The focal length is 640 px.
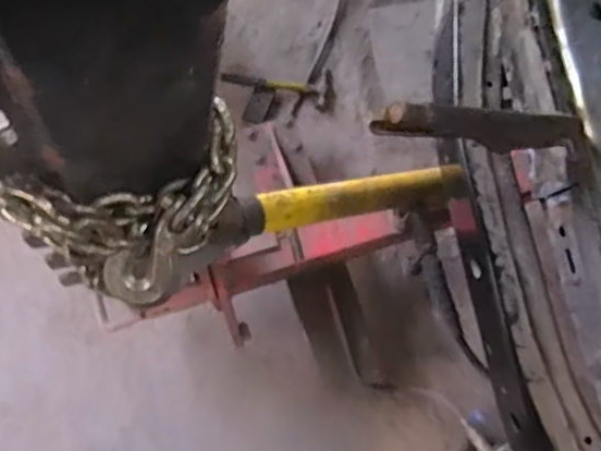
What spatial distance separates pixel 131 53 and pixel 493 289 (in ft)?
1.50

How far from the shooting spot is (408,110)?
0.45 meters

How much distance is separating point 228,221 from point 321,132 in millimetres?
669

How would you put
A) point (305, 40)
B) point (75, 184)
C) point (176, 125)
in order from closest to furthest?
point (176, 125), point (75, 184), point (305, 40)

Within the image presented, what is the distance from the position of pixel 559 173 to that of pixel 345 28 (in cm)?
100.8

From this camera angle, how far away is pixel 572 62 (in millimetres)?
597

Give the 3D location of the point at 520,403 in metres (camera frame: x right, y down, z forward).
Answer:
(0.221, 0.178, 0.661)

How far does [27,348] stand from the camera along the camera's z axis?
1.30 metres

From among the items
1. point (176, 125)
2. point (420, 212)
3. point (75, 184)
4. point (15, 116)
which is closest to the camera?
point (15, 116)

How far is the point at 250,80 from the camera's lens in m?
1.43

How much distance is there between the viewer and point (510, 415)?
687mm

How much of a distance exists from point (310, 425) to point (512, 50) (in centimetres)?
87.2

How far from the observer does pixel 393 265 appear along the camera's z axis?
134.7 centimetres

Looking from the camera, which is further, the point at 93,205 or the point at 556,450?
the point at 556,450

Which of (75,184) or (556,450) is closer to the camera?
(75,184)

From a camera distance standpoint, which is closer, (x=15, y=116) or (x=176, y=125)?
(x=15, y=116)

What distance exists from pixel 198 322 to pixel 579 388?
84.5 centimetres

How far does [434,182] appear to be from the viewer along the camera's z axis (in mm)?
1005

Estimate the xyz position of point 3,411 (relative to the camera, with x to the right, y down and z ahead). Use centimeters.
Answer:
(-58.3, 36.3, 126.4)

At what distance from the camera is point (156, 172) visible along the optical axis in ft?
1.79

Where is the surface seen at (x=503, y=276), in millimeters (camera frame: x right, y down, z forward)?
(202, 50, 651)

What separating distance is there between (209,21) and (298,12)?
1256 mm

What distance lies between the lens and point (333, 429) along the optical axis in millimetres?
1288
